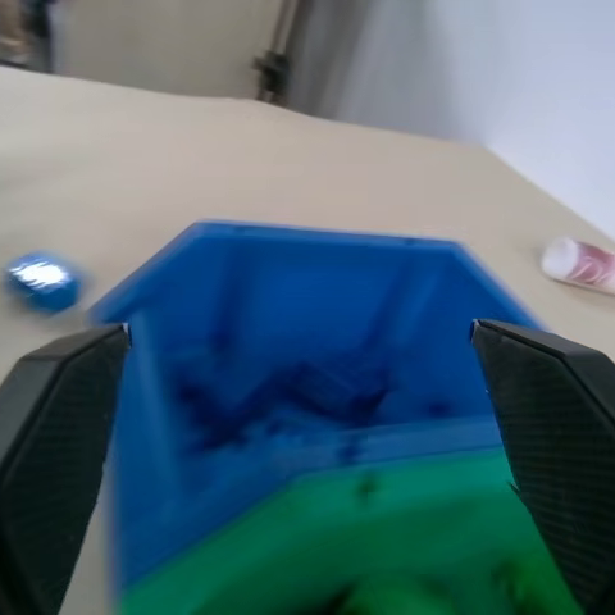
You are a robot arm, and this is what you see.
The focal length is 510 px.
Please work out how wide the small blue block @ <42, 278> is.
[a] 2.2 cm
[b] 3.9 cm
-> b
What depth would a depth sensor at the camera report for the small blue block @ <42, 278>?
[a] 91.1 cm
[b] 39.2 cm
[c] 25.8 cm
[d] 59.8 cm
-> c
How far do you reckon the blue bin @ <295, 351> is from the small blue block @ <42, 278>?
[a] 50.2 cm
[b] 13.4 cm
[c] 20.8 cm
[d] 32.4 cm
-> b
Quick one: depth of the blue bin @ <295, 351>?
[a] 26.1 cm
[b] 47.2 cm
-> a
